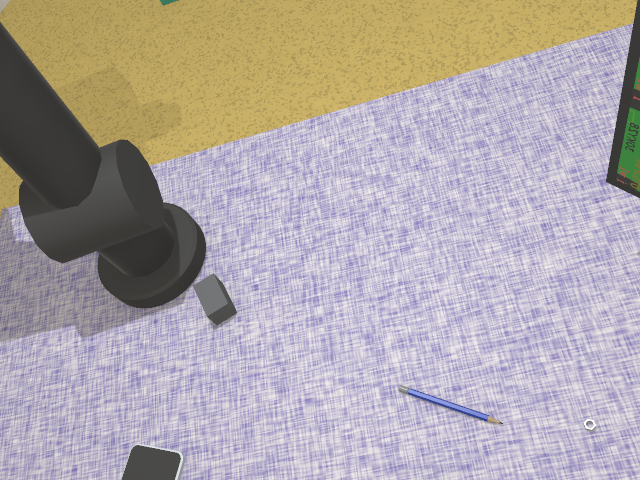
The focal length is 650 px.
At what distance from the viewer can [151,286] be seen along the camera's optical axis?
0.813 meters

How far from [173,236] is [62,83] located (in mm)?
2059

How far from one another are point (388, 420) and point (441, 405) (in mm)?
58

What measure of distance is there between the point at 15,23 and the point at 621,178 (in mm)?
2982

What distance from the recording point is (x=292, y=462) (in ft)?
2.276

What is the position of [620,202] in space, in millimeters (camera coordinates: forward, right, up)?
(731, 339, 42)

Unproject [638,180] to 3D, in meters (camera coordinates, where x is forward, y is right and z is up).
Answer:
(0.582, 0.286, 0.053)

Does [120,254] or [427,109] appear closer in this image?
[120,254]

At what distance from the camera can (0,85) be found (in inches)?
23.04

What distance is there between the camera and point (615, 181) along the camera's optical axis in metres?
0.609

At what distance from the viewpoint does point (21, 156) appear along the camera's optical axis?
637mm

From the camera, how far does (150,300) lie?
0.818 metres

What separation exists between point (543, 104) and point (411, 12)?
1565mm

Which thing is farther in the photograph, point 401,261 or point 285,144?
point 285,144

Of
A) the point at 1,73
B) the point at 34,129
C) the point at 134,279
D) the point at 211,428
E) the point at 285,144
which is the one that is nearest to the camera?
the point at 1,73

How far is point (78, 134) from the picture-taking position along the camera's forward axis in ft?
2.193

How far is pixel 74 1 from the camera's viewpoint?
2864 mm

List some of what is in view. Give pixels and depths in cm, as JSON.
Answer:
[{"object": "block", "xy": [214, 299], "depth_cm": 78.4}]
